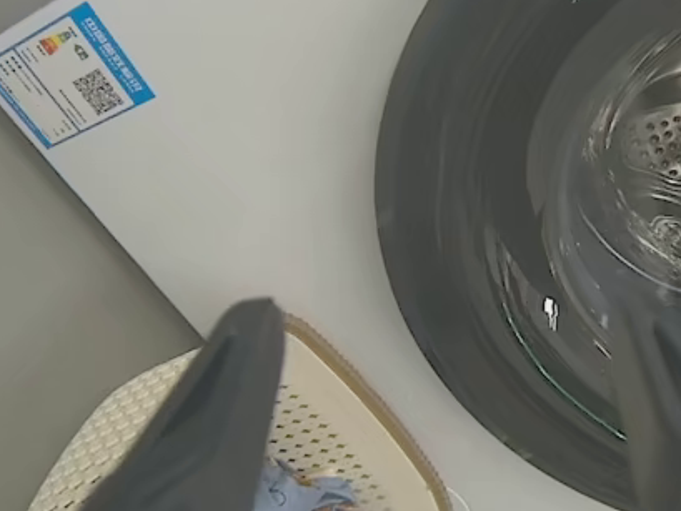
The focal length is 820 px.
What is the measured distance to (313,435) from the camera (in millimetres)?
636

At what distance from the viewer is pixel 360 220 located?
517mm

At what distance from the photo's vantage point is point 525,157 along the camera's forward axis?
1.435 feet

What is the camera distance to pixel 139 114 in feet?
1.698

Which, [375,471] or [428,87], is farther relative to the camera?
[375,471]

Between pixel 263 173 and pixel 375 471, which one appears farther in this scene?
pixel 375 471

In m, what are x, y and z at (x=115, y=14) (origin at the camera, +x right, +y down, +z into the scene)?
(-0.126, -0.137, 0.477)

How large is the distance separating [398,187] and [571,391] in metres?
0.178

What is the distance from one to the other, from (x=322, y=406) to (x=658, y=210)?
10.92 inches

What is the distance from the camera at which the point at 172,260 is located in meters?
0.595

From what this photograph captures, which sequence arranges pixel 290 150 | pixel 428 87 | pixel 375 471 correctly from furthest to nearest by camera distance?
pixel 375 471 → pixel 290 150 → pixel 428 87

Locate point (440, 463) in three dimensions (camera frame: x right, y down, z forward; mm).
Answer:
(79, 162, 657)

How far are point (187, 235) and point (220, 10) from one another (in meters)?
0.174

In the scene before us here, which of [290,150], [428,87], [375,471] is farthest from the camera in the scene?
[375,471]

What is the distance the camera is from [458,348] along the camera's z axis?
515 millimetres

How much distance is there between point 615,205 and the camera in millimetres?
498

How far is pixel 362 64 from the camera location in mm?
445

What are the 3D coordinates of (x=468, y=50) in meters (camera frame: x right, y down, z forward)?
(0.062, -0.099, 0.390)

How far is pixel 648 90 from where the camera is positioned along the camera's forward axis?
0.437 meters

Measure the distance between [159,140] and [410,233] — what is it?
0.172m

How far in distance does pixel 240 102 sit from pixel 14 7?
0.727ft

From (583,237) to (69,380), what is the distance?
0.341m
